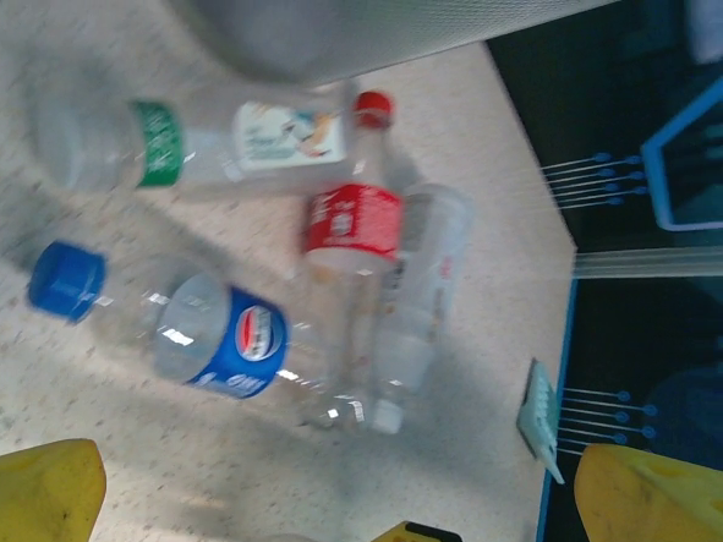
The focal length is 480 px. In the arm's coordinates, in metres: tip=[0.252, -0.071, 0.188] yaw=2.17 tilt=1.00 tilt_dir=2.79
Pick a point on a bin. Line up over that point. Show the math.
Bin: at (306, 32)
Where the gripper would land: (19, 381)
Gap right in the picture ≈ 0.102 m
Gap up in the picture ≈ 0.175 m
Picture right, in the arm's axes = (cos(yaw), sin(yaw)) = (cos(2.17), sin(2.17)) = (-0.564, 0.826)
Picture up, in the arm's axes = (-sin(yaw), cos(yaw)) = (-0.826, -0.564)
Move = gap right · picture right + gap up · picture up = 0.102 · (-0.564, 0.826) + 0.175 · (-0.826, -0.564) = (-0.202, -0.014) m
Goal = tip + move = (0.252, -0.071) + (-0.202, -0.014) = (0.050, -0.085) m
Distance to move = √((-0.202)² + (-0.014)²) = 0.202 m
Already lined up (within 0.02 m)? 0.202 ≥ 0.02, so no
